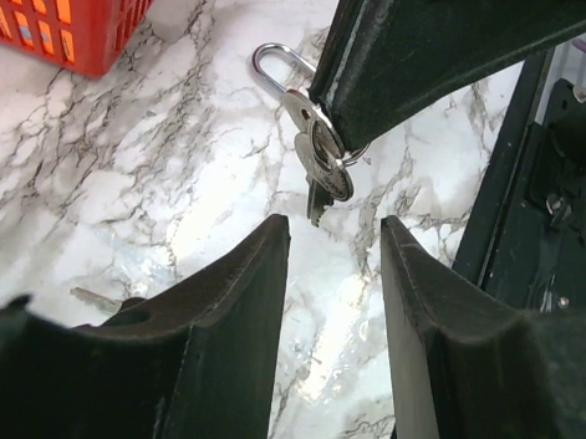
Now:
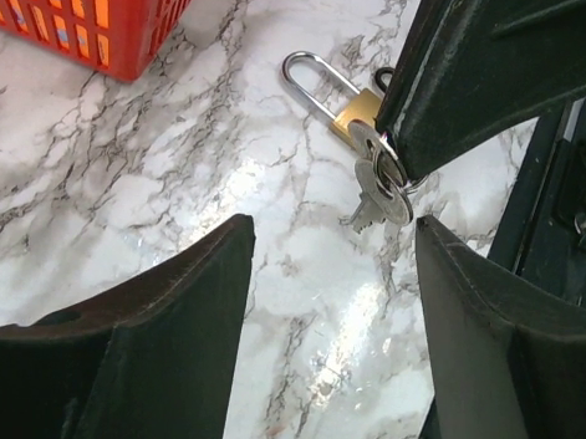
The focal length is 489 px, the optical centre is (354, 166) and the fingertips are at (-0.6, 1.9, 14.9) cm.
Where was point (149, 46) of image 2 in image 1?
[115, 41]
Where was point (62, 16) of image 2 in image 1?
[23, 13]
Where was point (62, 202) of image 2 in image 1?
[32, 199]
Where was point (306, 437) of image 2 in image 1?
[286, 421]
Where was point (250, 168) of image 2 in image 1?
[223, 160]
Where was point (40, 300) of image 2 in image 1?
[11, 297]
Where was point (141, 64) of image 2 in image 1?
[108, 59]
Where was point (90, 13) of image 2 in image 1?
[51, 8]
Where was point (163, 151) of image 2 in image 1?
[134, 145]
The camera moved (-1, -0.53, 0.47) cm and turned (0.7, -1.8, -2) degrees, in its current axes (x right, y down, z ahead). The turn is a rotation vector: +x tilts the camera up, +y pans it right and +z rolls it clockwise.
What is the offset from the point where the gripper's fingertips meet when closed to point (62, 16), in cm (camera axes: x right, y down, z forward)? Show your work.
Same point in image 1: (23, 13)
Lens distortion: small, but the point shifts too little to triangulate reliably
Depth by eye ≈ 30.6 cm
Right of the camera ≈ -18.5 cm
Down from the camera ≈ -9.5 cm
From the fingertips = (right, down, depth) − fingertips = (-18.5, -9.5, 30.6) − (-0.6, 1.9, 14.9) = (-17.9, -11.4, 15.7) cm
Is that point where the fingertips would close? no
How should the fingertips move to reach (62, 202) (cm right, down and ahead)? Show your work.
Same point in image 1: (32, 199)
Lens distortion: small, but the point shifts too little to triangulate reliably
Depth by eye ≈ 31.8 cm
Right of the camera ≈ -19.2 cm
Down from the camera ≈ 2.4 cm
From the fingertips = (right, down, depth) − fingertips = (-19.2, 2.4, 31.8) − (-0.6, 1.9, 14.9) = (-18.6, 0.5, 16.9) cm
Is that point where the fingertips would close? no
